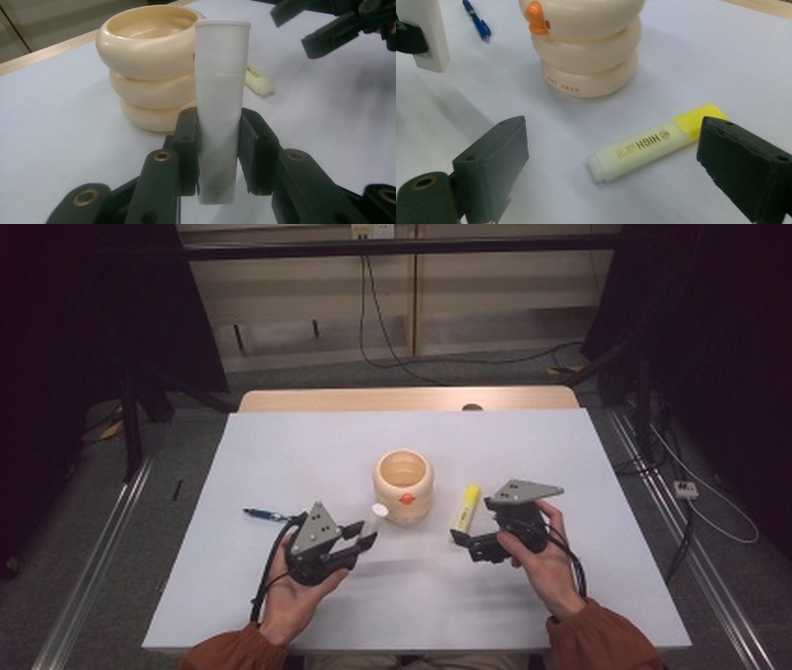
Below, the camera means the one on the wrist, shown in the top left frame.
open gripper how much for the white tube at pixel column 220, row 93, in centimeters?
=> 1.9 cm
I want to know how far the white tube at pixel column 220, row 93 is from the camera. Answer in centimeters.
=> 8.1 cm
Looking at this picture, how long is the white tube at pixel column 220, row 93, in centimeters?
=> 8.1 cm
